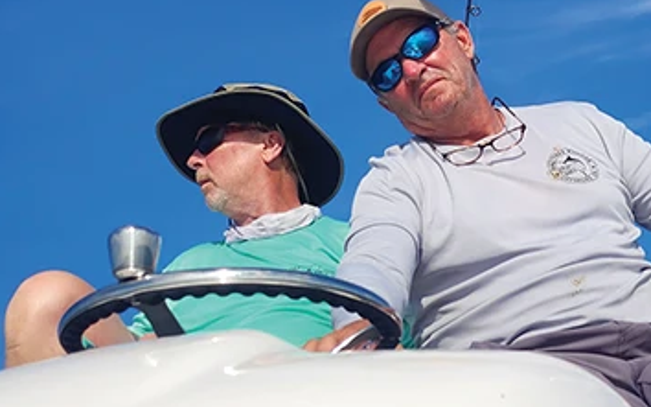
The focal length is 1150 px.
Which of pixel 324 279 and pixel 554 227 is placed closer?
pixel 324 279

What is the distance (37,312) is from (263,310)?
726 millimetres

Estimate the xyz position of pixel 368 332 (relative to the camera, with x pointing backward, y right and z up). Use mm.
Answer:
(-1406, 53, -156)

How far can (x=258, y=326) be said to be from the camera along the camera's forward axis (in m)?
2.77

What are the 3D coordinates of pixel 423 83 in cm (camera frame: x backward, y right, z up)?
(-276, 24, 29)

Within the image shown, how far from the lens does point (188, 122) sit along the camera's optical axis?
11.4ft

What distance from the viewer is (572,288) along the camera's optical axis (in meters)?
2.38

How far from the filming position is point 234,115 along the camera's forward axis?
349 centimetres

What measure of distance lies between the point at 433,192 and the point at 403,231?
18cm

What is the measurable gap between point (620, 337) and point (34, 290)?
3.83 ft

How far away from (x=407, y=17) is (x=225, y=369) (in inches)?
78.1

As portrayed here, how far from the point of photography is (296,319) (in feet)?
9.23

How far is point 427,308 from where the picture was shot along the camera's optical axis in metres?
2.52

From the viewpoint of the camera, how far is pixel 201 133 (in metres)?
3.49

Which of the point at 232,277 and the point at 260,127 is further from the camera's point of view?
the point at 260,127

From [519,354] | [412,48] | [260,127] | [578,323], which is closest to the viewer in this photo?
[519,354]

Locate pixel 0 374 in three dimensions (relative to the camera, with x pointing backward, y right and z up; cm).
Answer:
(-100, -28, -15)

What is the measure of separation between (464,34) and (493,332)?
96cm

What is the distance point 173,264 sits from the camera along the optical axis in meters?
3.32

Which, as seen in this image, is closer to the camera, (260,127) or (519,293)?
(519,293)

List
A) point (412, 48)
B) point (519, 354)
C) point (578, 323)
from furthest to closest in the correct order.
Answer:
point (412, 48)
point (578, 323)
point (519, 354)

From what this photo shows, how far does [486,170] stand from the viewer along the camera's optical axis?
2602mm

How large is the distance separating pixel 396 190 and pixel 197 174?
1084 millimetres
